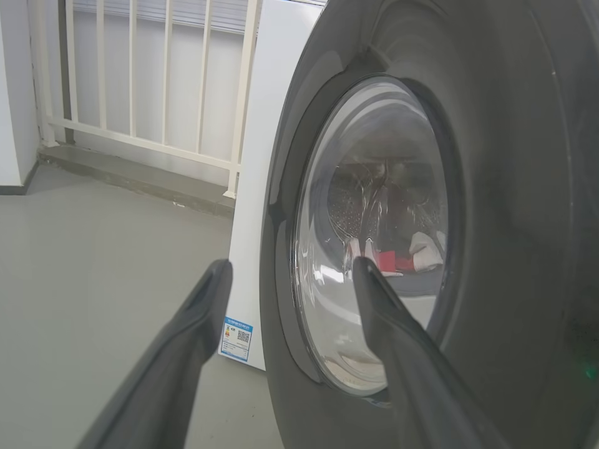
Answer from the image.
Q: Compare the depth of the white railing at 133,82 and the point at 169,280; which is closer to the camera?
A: The point at 169,280
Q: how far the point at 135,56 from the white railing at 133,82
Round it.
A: 0.1 metres
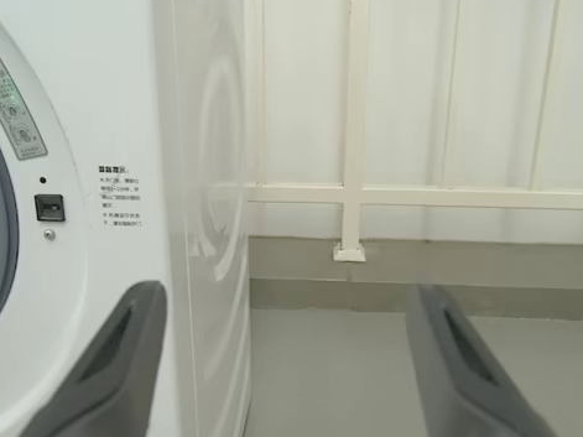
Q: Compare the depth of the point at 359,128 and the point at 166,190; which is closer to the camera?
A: The point at 166,190
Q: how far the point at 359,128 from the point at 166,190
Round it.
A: 1.0 metres
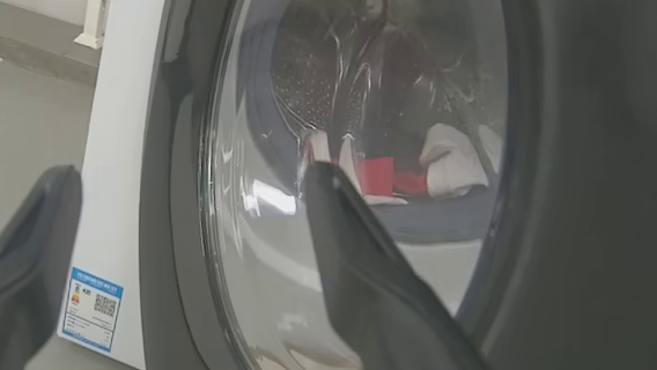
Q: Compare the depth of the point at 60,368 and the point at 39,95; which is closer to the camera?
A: The point at 60,368
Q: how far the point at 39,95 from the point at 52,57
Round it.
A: 0.1 metres
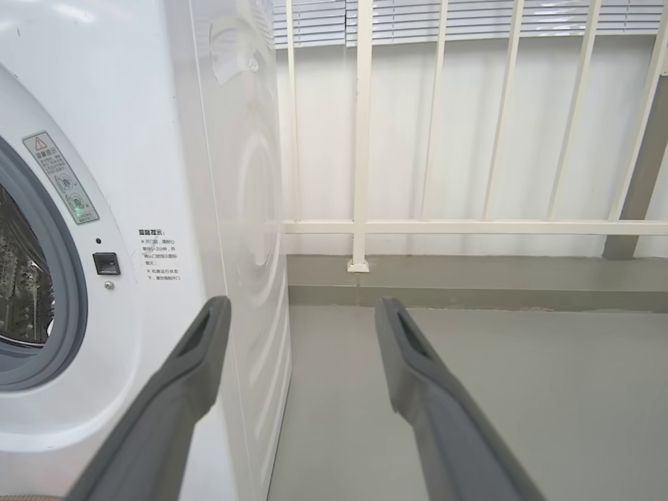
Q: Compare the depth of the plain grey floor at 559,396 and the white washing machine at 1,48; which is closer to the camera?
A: The white washing machine
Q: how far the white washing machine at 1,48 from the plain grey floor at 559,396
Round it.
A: 1.1 metres
